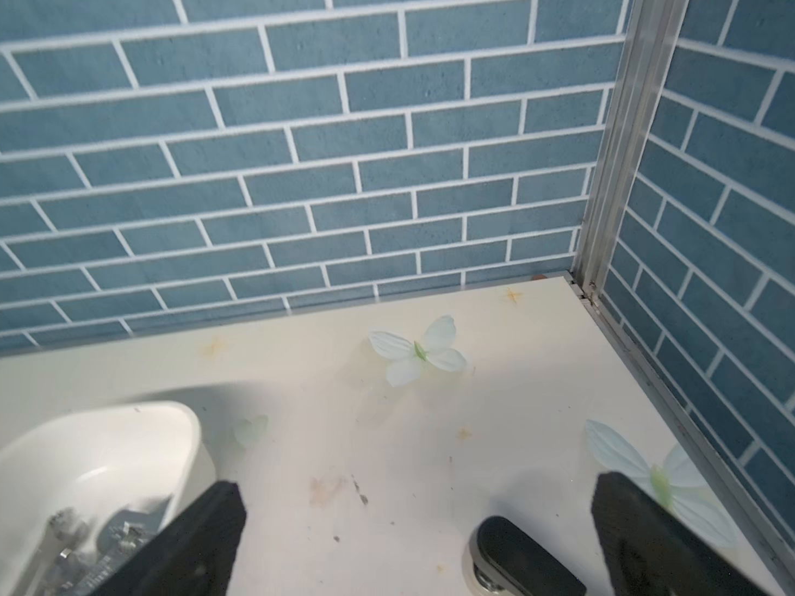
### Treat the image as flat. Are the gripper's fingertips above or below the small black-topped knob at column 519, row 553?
above

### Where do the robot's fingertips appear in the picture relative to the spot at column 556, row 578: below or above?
above

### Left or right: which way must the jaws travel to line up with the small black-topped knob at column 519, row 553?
right

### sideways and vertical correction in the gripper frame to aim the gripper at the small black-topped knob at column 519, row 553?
0.066 meters right and 0.145 meters down

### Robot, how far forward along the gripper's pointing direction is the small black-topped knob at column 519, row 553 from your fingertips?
0.065 meters

